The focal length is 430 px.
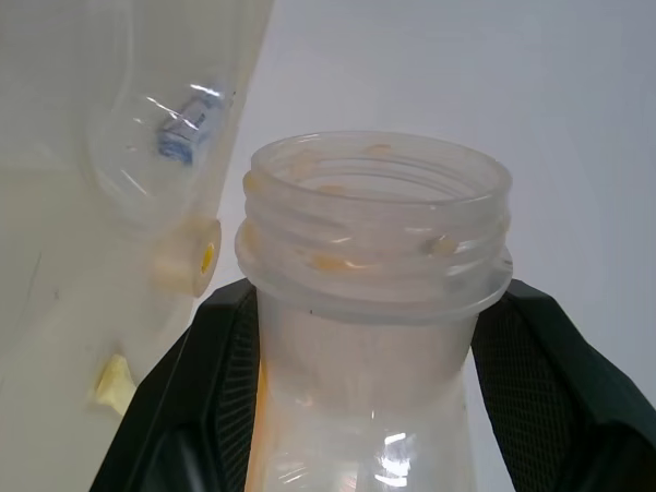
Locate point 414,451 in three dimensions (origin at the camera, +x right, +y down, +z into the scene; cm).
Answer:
(2.0, 4.9, 10.2)

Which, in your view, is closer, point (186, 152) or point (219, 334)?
point (219, 334)

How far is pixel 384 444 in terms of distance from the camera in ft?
0.316

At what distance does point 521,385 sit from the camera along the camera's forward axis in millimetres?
73

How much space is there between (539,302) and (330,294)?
0.121 feet

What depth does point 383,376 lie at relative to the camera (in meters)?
0.084

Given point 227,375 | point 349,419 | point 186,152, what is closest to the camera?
point 227,375

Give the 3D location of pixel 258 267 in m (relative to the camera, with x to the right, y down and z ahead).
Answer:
(-0.013, 0.004, 0.080)

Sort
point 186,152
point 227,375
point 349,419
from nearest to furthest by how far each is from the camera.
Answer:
1. point 227,375
2. point 349,419
3. point 186,152

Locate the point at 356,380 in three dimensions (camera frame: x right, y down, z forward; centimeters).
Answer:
(0.6, 2.6, 8.4)

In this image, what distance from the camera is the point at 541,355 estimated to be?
67 millimetres

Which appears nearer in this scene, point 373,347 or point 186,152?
point 373,347

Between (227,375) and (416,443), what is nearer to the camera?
(227,375)

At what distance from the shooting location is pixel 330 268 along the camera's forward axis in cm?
7.4

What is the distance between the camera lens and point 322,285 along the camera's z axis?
0.242 ft

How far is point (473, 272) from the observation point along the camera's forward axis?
7.8 centimetres

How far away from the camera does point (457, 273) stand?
7.7 cm

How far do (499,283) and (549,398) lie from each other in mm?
22

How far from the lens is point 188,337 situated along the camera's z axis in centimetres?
6.9
